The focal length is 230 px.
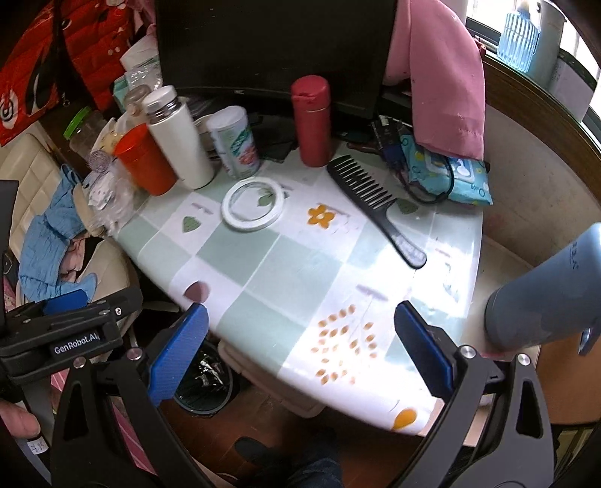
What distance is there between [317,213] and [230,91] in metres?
0.302

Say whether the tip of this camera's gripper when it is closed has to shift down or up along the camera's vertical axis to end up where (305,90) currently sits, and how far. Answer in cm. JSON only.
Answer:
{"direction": "up", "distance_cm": 24.3}

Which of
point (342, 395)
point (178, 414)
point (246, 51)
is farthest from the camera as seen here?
point (178, 414)

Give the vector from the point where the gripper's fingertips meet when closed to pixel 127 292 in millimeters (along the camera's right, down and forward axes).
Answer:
(-126, 1, 0)

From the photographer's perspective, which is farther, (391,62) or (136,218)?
(136,218)

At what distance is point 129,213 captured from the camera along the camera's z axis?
0.364 meters

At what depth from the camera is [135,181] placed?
0.360 meters

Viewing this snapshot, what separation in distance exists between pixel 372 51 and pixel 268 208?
293 millimetres

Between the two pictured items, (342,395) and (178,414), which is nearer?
(342,395)

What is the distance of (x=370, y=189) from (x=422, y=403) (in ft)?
1.072

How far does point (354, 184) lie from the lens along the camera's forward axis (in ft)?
1.209

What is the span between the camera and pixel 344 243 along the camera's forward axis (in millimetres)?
324

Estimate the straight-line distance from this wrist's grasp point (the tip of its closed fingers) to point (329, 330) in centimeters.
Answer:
16.1

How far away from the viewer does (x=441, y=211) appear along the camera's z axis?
1.106 feet

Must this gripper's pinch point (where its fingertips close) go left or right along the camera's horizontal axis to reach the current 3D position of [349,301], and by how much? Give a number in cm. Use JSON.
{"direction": "right", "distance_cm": 6.1}

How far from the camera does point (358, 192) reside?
36.1 centimetres

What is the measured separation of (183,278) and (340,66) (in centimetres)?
39.7

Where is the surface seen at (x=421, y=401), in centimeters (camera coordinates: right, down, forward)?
(14.6, 19.5, 20.3)

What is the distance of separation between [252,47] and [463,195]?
0.428 m

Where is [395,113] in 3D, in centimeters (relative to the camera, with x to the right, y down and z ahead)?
(15.7, -21.1, 32.2)

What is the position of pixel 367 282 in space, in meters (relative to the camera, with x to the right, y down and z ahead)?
(0.087, 0.055, 0.293)

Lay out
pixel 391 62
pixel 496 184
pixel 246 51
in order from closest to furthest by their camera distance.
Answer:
pixel 391 62, pixel 246 51, pixel 496 184

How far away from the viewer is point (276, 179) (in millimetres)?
393

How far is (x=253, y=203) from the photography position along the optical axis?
37.3 centimetres

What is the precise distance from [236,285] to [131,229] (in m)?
0.271

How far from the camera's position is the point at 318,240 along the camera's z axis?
1.081ft

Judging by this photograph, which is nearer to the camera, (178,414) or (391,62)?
(391,62)
